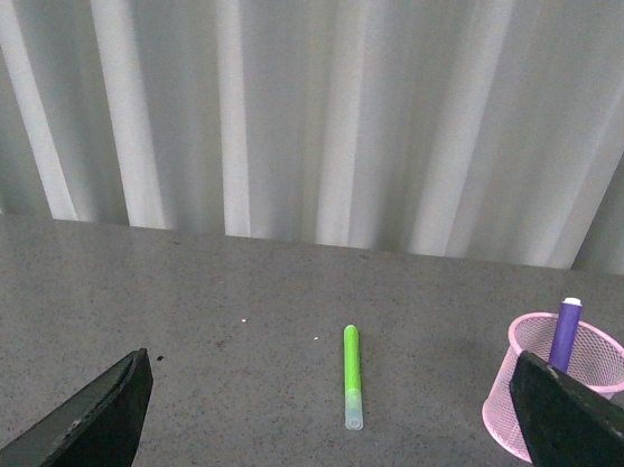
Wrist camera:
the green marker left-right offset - 2.2 inches right.
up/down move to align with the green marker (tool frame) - 9.2 inches down.
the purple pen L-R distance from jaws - 8.8 inches right.
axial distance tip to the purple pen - 8.6 inches.
